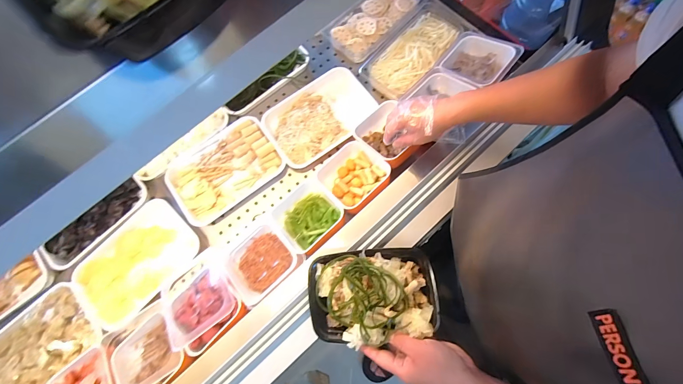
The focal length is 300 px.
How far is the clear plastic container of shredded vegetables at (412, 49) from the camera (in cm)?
85.9
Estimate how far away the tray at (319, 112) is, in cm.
84.2
